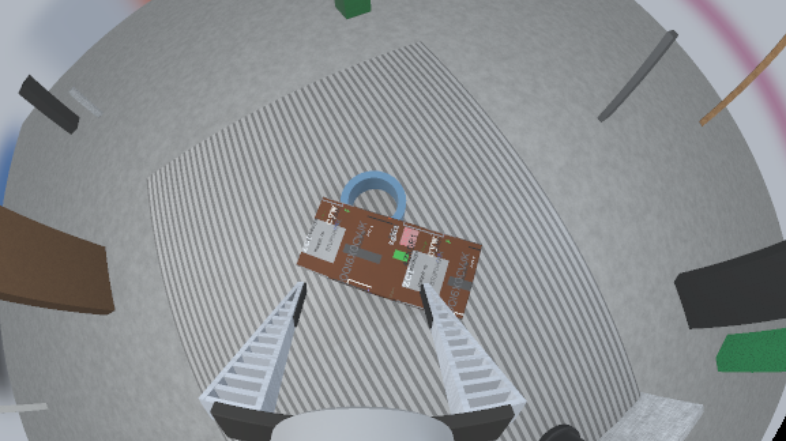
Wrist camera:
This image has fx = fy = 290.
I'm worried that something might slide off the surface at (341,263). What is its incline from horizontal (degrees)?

Approx. 0°

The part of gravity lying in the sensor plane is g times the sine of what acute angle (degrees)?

Approx. 16°

